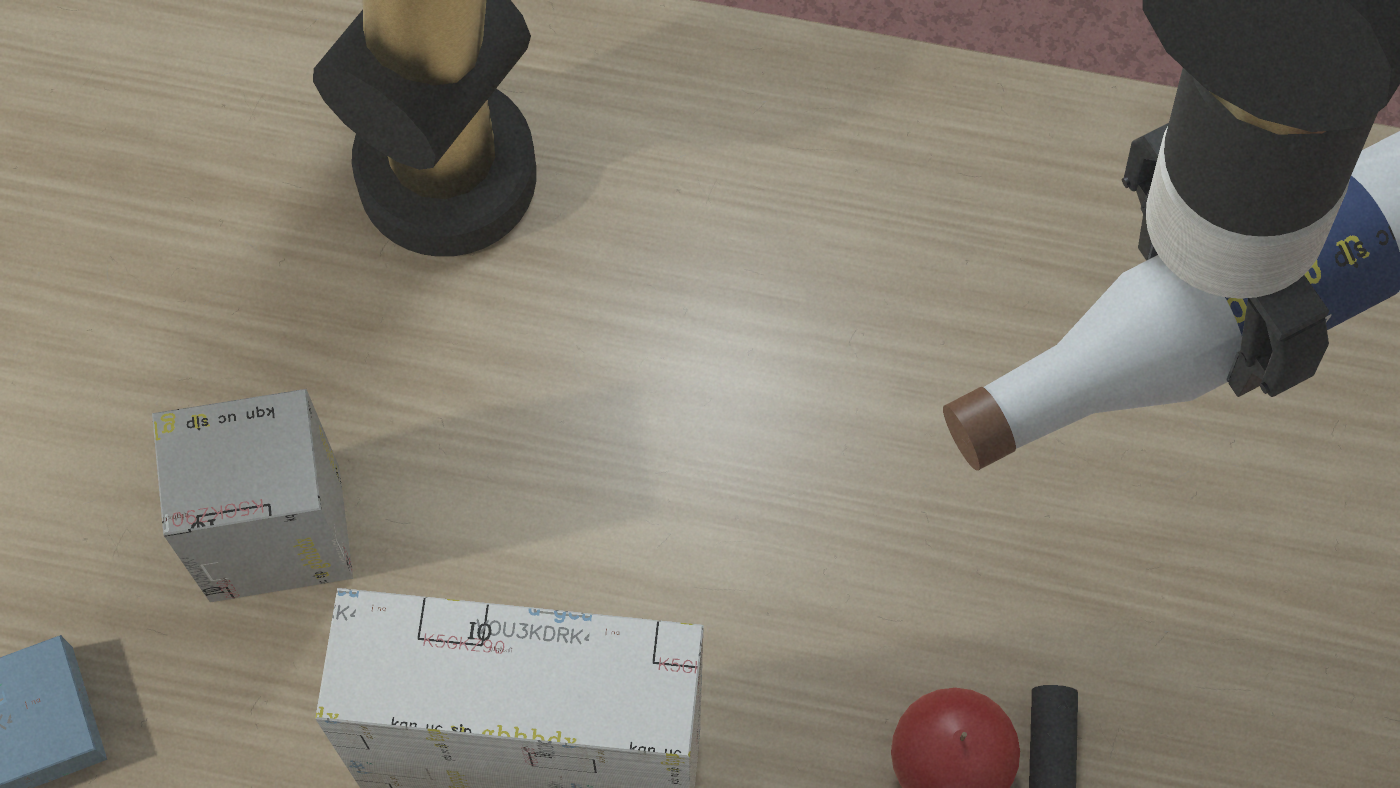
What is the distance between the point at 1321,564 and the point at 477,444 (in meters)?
0.478

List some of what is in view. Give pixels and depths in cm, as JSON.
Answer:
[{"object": "bottle", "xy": [1178, 329], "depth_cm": 90.4}]

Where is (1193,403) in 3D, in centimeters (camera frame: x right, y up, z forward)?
(28.3, -0.5, 129.3)

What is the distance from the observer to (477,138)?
1.257 meters

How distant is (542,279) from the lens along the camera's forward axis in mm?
1319

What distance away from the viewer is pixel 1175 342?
2.968ft

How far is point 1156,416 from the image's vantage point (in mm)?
1290

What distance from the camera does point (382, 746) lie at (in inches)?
40.81

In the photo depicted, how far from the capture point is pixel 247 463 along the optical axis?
3.762 feet

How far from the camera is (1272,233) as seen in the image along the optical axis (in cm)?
79.1

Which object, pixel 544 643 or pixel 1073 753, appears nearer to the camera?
pixel 544 643

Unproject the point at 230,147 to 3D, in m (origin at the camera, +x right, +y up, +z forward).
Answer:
(-0.281, 0.147, 1.349)

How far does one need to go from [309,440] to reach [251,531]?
55 mm

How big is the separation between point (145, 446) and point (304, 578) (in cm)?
12.9

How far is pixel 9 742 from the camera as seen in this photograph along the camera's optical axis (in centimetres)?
118.9

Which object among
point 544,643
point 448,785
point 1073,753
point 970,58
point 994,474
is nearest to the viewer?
point 544,643

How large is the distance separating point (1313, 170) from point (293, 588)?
683 mm

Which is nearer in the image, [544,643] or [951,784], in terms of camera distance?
[544,643]
